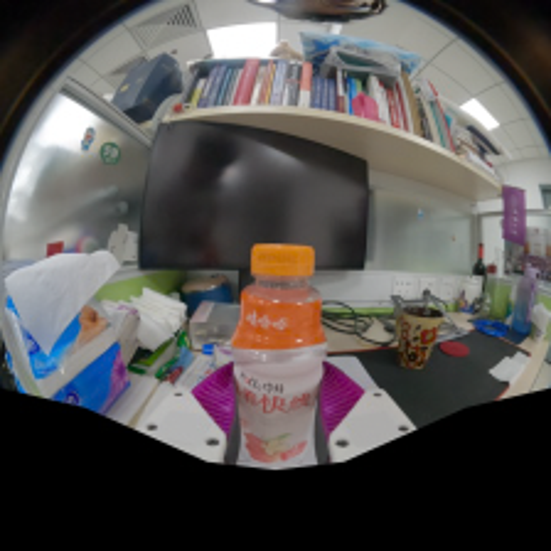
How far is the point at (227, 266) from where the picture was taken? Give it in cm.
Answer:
44.4 centimeters
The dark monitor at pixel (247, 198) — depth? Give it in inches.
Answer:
17.1 inches
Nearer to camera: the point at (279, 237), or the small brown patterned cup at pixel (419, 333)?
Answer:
The small brown patterned cup at pixel (419, 333)
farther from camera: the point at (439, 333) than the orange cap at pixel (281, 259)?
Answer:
Yep
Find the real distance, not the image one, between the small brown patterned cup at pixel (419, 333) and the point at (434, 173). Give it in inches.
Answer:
20.8 inches
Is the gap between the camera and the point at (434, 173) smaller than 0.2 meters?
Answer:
Nope
